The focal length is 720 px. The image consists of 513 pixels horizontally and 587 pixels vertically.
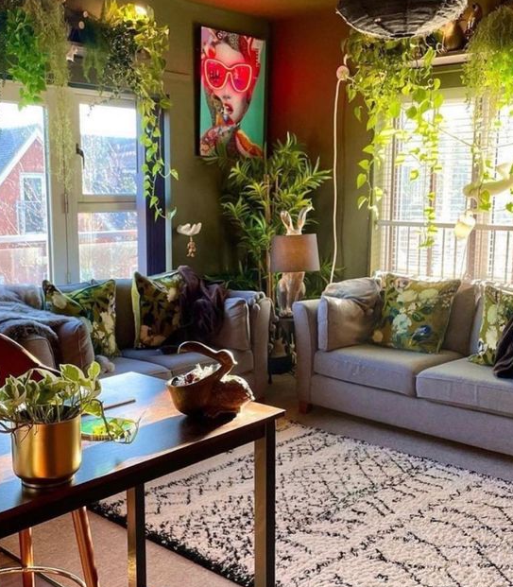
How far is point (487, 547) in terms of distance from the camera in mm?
2825

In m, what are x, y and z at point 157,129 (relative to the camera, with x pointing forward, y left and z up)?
(4.64, 0.64, 1.07)

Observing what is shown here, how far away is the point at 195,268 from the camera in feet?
17.4

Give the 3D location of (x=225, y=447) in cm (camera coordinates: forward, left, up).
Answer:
(168, 7, -36)

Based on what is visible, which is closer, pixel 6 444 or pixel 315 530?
pixel 6 444

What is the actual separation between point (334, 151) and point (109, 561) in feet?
11.6

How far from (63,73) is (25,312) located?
4.45 feet

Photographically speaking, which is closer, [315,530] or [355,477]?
[315,530]

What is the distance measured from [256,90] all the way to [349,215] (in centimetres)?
120

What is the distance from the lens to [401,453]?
12.6 feet

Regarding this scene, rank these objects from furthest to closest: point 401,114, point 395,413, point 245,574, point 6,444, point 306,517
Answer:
point 401,114
point 395,413
point 306,517
point 245,574
point 6,444

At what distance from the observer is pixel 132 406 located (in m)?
1.82

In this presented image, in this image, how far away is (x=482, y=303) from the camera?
4339 mm

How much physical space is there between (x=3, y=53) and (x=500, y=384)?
10.1 feet

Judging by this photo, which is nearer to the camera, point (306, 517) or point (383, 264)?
point (306, 517)

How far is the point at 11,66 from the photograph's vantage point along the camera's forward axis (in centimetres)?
377

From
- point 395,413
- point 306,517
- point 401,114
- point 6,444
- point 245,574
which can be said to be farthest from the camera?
point 401,114

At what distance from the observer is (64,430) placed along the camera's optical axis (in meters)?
1.33

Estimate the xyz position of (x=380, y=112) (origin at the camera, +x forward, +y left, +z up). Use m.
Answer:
(4.81, -0.82, 1.21)

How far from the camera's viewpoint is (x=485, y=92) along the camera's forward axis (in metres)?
4.39

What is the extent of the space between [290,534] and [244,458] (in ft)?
2.75

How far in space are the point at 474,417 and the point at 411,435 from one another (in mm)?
494

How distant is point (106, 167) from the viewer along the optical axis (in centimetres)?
471
